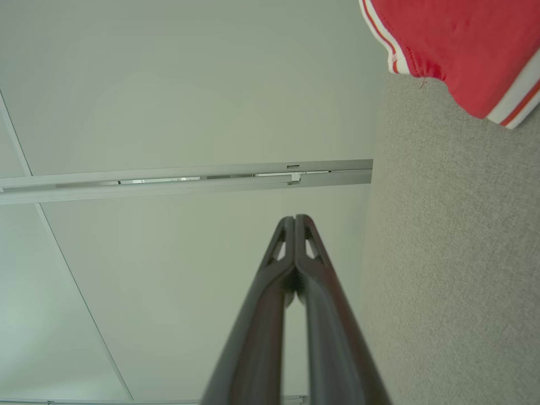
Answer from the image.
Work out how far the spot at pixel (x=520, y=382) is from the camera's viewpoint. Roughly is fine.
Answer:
Close to 14 centimeters.
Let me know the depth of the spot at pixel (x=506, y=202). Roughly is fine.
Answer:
It's roughly 13 centimeters from the lens.
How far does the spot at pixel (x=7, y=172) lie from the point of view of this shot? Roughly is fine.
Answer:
The depth is 60 centimeters.
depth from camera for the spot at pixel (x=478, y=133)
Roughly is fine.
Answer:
15 centimeters or so.
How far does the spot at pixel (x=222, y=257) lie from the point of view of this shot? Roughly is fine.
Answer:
I'd estimate 67 centimeters.
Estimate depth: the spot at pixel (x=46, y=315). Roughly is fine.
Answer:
76 centimeters from the camera.
